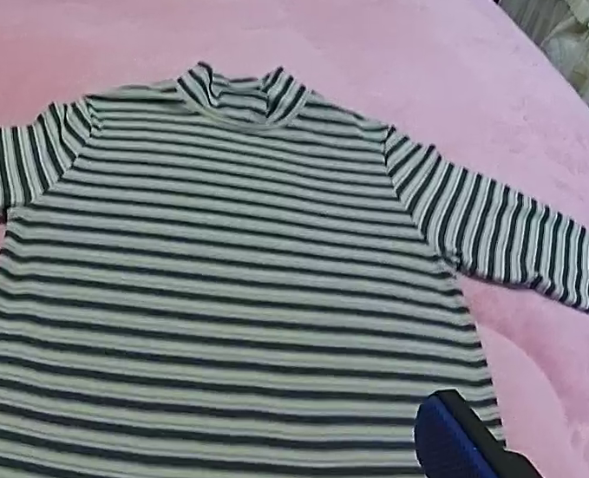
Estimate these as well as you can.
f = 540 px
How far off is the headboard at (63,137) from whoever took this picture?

can't see any headboard

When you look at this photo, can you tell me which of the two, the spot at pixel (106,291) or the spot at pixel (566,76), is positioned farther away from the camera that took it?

the spot at pixel (566,76)

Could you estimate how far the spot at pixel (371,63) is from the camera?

31.5 inches

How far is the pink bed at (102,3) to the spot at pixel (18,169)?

18.1 inches

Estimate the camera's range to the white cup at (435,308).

white cup not visible

